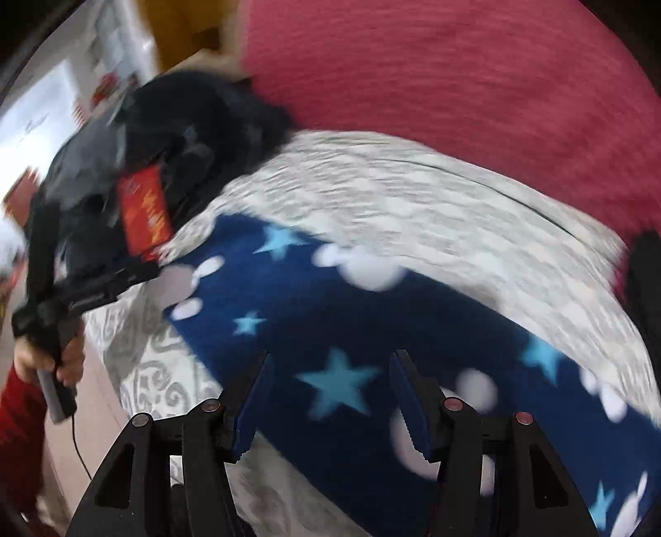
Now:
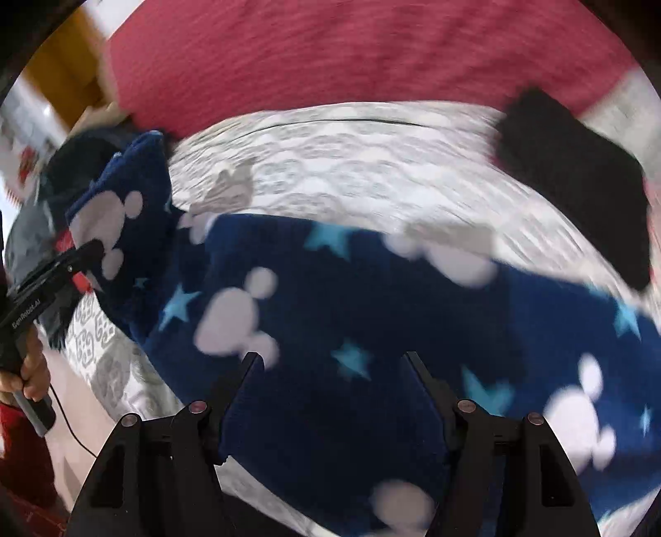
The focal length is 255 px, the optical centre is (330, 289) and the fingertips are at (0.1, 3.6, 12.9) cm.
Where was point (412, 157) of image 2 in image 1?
[571, 270]
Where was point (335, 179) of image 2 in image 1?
[509, 266]
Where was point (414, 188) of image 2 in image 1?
[568, 301]
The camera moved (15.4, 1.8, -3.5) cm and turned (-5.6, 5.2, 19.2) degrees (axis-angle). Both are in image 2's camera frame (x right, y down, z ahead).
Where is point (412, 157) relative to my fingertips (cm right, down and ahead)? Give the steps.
Same point in image 1: (571, 270)
Lens distortion: too large to triangulate
Depth ~ 26.7 cm
Right of the camera ~ 9.9 cm
Down from the camera ~ -15.9 cm
From the fingertips = (right, down, depth) - fingertips = (9.9, -15.9, 26.7) - (0.1, 3.6, 12.9) = (9.8, -19.5, 13.8) cm
Between the fingers? no
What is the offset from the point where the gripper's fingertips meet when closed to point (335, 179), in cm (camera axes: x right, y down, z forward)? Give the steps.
Same point in image 1: (509, 266)
Lens distortion: too large to triangulate
Depth ~ 28.0 cm
Right of the camera ~ 0.5 cm
Down from the camera ~ -12.9 cm
From the fingertips = (right, down, depth) - fingertips = (0.5, -12.9, 28.0) - (0.1, 3.6, 12.9) = (0.4, -16.5, 15.1) cm
Between the fingers? no
